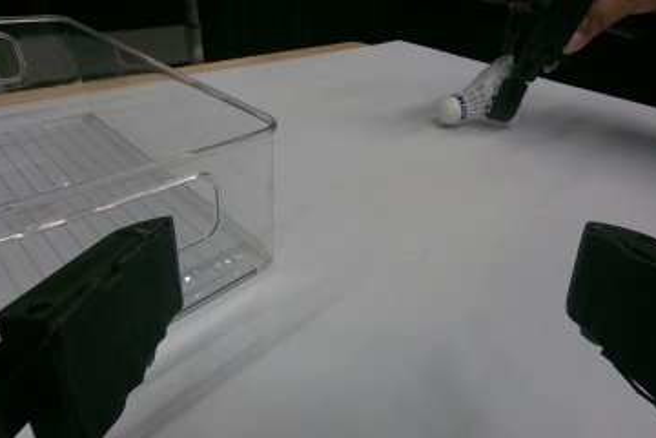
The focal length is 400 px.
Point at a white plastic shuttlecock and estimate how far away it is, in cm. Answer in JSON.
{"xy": [463, 106], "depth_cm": 37.4}
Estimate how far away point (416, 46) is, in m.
0.649
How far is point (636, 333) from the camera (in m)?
0.070
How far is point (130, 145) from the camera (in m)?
0.297
